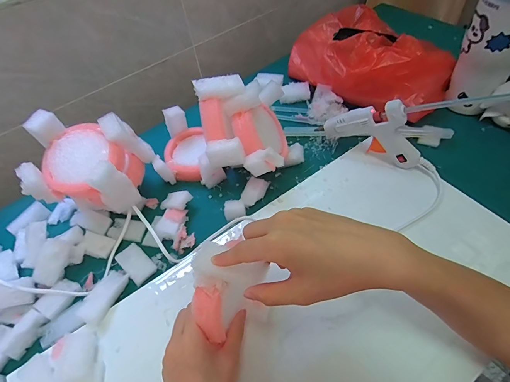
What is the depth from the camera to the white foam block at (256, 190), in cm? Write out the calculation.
Edge pixels: (261, 178), (246, 207)
Real size parallel to the image plane ≈ 4.9 cm
Size in pixels = √((261 - 246)² + (207 - 178)²) = 33 px
Focal length ≈ 300 px
Distance = focal length · real size / size in pixels = 300 · 4.9 / 33 = 44.5 cm
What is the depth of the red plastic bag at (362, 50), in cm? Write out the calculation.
Edge pixels: (300, 33), (444, 97)
Real size parallel to the image plane ≈ 28.5 cm
Size in pixels = √((444 - 300)² + (97 - 33)²) = 158 px
Distance = focal length · real size / size in pixels = 300 · 28.5 / 158 = 54.1 cm
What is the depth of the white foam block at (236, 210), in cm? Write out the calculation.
Edge pixels: (223, 210), (246, 210)
Real size parallel to the image plane ≈ 3.3 cm
Size in pixels = 246 - 223 = 23 px
Distance = focal length · real size / size in pixels = 300 · 3.3 / 23 = 43.0 cm
